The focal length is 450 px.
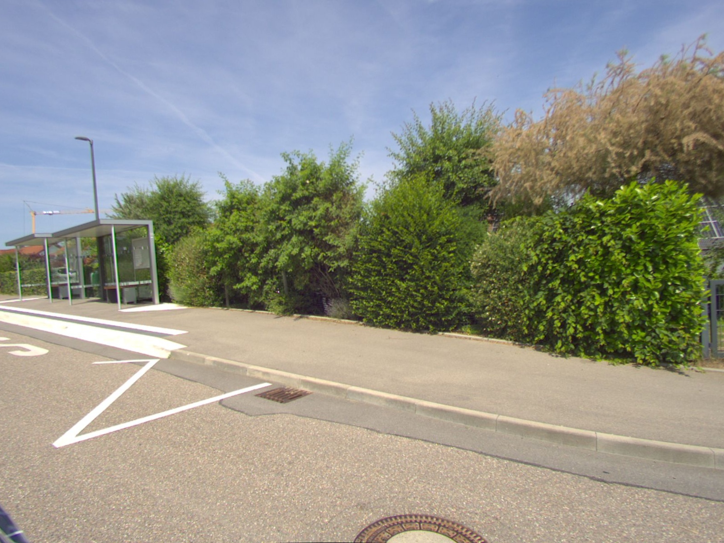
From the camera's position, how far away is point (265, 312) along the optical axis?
38.1ft

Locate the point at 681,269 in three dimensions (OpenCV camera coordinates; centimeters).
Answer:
(398, -3, 589)

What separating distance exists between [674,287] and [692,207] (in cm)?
99

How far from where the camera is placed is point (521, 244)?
280 inches

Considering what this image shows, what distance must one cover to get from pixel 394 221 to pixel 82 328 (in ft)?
24.3

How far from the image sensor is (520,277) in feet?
23.2

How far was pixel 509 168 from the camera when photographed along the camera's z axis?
9593 millimetres

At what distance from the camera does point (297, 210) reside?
31.2 ft

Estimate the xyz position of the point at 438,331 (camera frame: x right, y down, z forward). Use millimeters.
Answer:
(1339, 1036, 8040)

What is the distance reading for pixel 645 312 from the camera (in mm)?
6039

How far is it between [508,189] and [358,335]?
12.6 ft

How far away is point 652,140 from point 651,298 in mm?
2037

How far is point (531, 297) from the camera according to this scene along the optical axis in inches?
269

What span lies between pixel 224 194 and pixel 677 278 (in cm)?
952

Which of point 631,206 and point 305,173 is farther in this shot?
point 305,173

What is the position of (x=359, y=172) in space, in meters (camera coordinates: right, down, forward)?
(-0.07, -2.13, 10.01)

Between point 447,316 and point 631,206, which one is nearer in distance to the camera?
point 631,206

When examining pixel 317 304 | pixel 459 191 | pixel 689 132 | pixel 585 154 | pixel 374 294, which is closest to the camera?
pixel 689 132

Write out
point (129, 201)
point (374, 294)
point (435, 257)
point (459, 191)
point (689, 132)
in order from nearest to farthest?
point (689, 132) < point (435, 257) < point (374, 294) < point (459, 191) < point (129, 201)

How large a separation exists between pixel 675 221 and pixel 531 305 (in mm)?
2022

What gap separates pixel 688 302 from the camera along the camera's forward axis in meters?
5.95

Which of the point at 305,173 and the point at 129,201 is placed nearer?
the point at 305,173

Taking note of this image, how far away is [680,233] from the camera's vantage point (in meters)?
5.85
